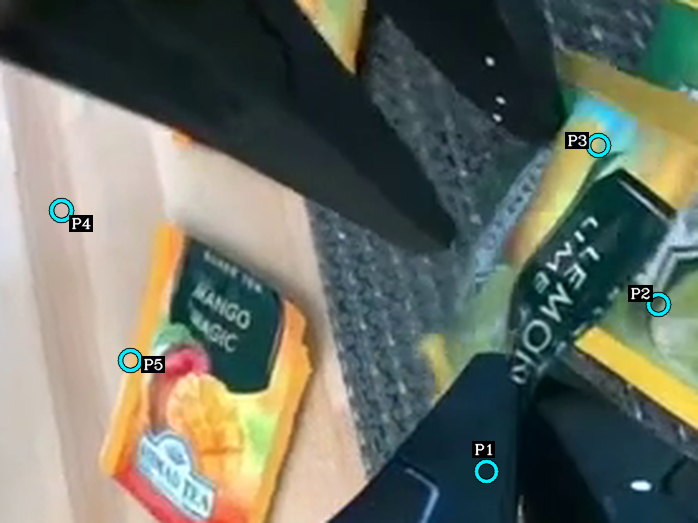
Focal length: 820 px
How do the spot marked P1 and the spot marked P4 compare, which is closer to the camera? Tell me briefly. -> The spot marked P1 is closer.
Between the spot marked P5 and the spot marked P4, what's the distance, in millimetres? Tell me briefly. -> The distance is about 62 millimeters.
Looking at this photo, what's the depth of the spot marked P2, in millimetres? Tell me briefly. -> About 128 millimeters.
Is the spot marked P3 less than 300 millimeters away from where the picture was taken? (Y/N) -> Y.
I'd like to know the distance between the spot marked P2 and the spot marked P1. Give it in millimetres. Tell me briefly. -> Around 69 millimeters.
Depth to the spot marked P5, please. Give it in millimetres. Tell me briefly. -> It's 243 millimeters away.
